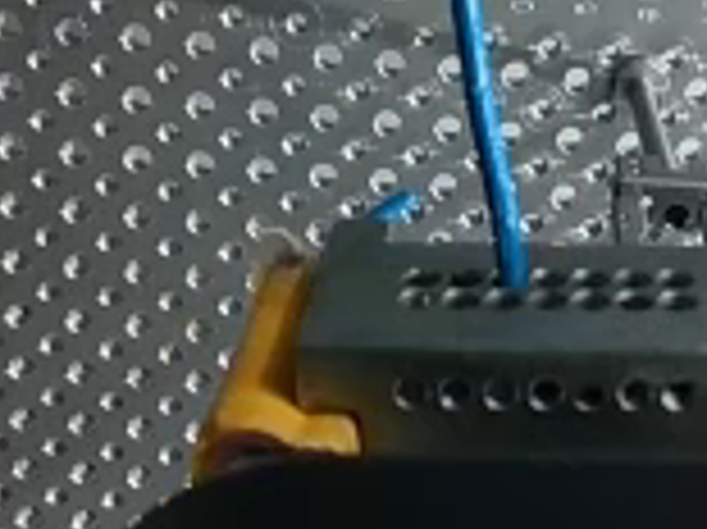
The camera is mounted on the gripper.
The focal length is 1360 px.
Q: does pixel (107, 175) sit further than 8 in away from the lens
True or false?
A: true
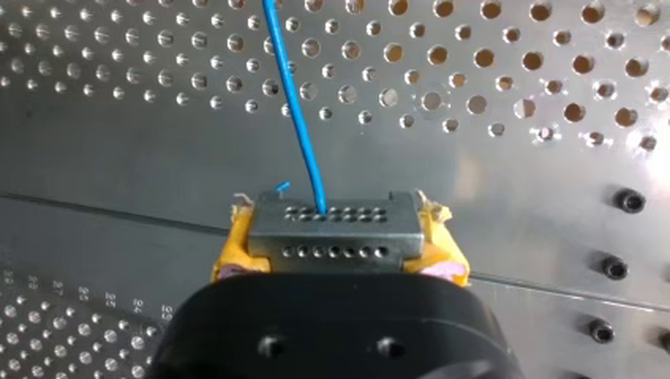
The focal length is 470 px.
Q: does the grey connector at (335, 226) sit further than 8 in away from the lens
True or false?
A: false
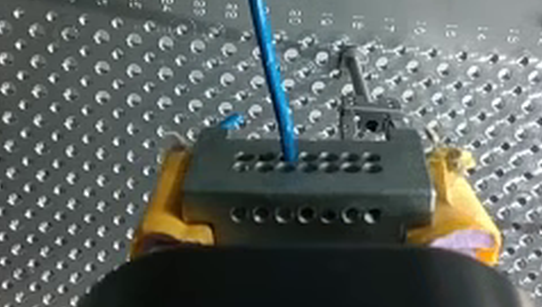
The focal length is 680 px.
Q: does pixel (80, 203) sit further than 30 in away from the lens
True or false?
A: false
